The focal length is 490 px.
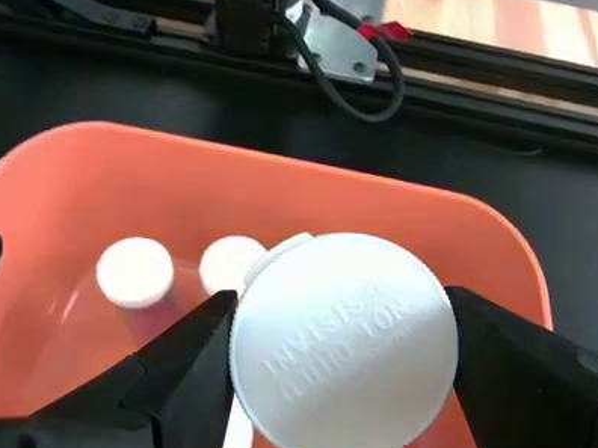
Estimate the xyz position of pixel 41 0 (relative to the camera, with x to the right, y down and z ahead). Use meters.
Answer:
(-0.162, -0.140, 0.310)

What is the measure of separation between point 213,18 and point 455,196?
0.210 metres

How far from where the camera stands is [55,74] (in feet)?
0.999

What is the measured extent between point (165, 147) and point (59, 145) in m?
0.039

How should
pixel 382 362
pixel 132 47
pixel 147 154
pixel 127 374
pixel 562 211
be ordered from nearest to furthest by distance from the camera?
pixel 127 374
pixel 382 362
pixel 147 154
pixel 562 211
pixel 132 47

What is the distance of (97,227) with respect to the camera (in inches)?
8.66

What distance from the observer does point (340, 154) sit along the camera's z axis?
0.944ft

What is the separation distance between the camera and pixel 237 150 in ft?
0.603

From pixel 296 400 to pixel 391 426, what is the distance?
18 mm

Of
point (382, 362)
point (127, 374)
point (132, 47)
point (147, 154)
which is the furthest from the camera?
point (132, 47)

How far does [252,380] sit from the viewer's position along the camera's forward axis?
89 millimetres

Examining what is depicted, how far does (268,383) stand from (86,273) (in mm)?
168

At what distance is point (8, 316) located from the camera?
0.652ft

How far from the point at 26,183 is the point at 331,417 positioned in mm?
153

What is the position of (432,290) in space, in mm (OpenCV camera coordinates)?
(25, 13, 92)

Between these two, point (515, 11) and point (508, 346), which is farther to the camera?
point (515, 11)

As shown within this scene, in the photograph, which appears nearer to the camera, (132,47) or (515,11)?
(132,47)

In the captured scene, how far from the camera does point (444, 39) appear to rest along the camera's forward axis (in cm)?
32.5

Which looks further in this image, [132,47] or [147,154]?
[132,47]

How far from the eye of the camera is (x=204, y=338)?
81 mm

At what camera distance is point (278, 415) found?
88 millimetres

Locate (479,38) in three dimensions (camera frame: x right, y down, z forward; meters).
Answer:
(0.125, -0.128, 0.339)

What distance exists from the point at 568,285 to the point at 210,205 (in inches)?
7.37
